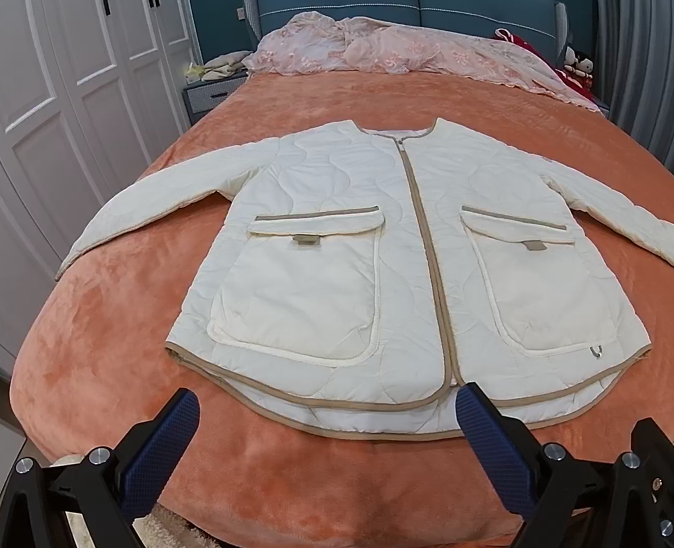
Q: depth of point x=477, y=61 relative to point x=326, y=271, how much more
A: 0.785 metres
Q: depth of point x=73, y=407 relative to point x=137, y=483, how much more
A: 0.168 metres
Q: depth of point x=96, y=200 relative to point x=220, y=514, how much more
A: 0.812 metres
Q: Could you estimate how far point x=559, y=327 is from the camera?
A: 0.257 metres
Q: What is the direct line distance between point x=326, y=271 and point x=73, y=407?
A: 0.319 metres
Q: Taking depth into account, what's the distance between point x=559, y=327 and point x=220, y=514?
A: 0.353 metres
